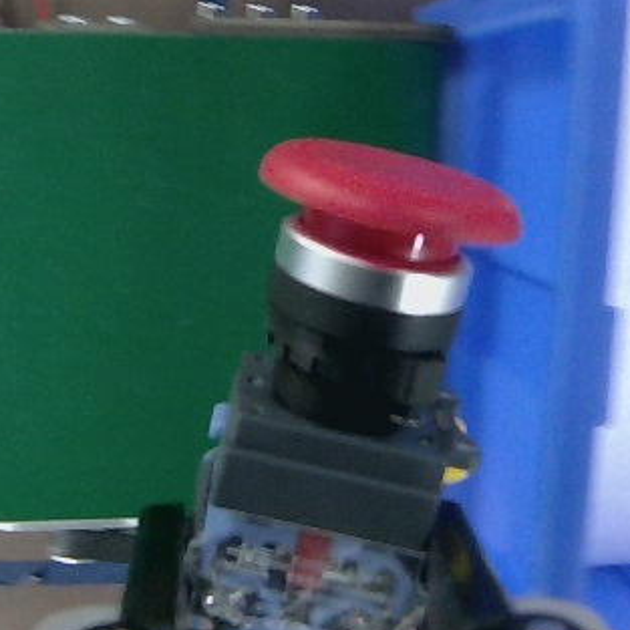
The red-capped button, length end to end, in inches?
~1.6 inches.
